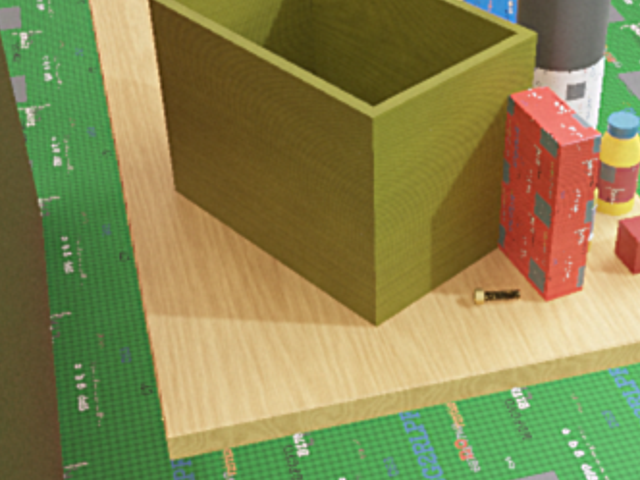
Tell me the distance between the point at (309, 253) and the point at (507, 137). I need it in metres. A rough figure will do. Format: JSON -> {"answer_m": 0.21}
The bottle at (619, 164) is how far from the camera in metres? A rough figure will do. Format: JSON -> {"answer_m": 1.15}
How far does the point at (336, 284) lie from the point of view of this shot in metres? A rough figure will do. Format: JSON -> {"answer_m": 1.08}
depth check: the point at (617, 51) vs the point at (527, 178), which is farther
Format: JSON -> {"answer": "point at (617, 51)"}
